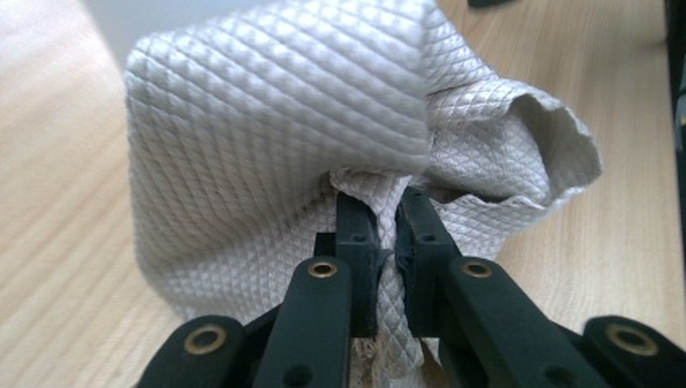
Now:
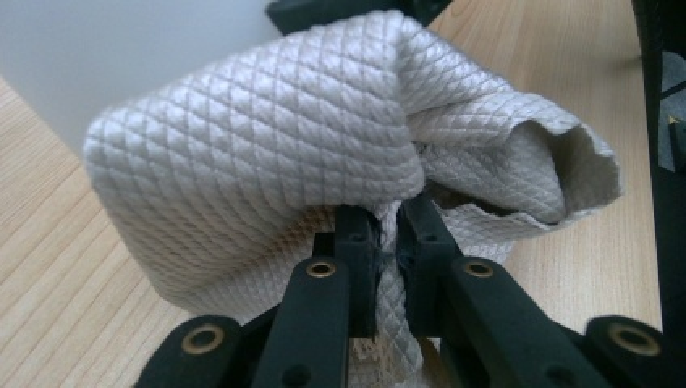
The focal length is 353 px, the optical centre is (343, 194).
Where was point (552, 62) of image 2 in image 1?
[576, 45]
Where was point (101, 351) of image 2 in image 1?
[150, 297]
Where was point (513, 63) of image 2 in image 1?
[538, 45]
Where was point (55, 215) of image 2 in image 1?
[102, 173]
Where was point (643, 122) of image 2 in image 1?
[667, 104]
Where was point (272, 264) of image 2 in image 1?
[316, 217]
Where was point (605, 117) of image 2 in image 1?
[629, 99]
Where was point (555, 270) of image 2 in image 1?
[580, 240]
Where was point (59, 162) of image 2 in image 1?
[103, 124]
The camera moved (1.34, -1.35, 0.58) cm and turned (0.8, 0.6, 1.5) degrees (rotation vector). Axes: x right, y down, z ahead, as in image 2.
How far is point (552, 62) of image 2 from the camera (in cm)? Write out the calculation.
Match in image 1: (576, 45)
Lens distortion: small
With the camera's turn undone = (576, 45) rotated by (-0.8, -0.6, -1.5) degrees = (566, 46)
Shift in y = 46 − 62 = -16 px
Pixels from centre = 46 − 194 = -148 px
Depth = (focal length × move down − pixels from centre × move ahead) ÷ shift = (353 × (-1.35) − (-148) × 0.58) ÷ (-16) = (-476.55 − (-85.84)) ÷ (-16) = -390.71 ÷ (-16) = 24.4 cm
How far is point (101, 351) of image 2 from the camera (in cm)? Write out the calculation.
Match in image 1: (150, 297)
Lens distortion: small
With the camera's turn undone = (150, 297) rotated by (-0.8, -0.6, -1.5) degrees = (147, 308)
Shift in x = 147 − 101 = 46 px
Pixels from centre = 147 − 343 = -196 px
Depth = (focal length × move right − pixels from centre × move ahead) ÷ shift = (353 × 1.34 − (-196) × 0.58) ÷ 46 = (473.02 − (-113.68)) ÷ 46 = 586.7 ÷ 46 = 12.8 cm
